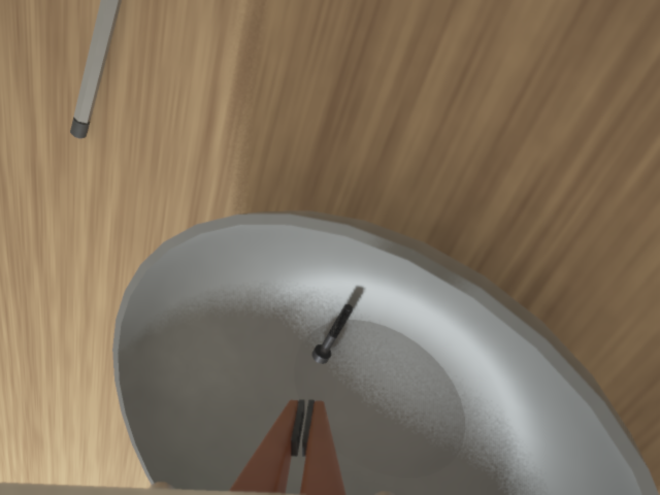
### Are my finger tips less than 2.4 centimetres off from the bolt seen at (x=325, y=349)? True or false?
false

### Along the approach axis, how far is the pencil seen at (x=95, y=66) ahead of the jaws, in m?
0.084 metres

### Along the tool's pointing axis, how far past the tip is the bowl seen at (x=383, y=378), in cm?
4.8 centimetres

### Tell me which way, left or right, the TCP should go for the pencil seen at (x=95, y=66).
left

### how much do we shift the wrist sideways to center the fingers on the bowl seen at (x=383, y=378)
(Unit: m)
0.027 metres right

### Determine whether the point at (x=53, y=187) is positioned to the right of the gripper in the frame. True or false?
false

